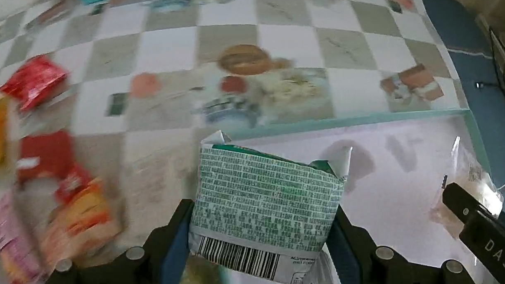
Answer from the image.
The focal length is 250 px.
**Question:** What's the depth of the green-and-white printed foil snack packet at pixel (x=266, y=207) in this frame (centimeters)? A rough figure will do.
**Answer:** 9cm.

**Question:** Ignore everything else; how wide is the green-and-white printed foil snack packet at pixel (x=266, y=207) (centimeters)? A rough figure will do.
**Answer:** 5cm.

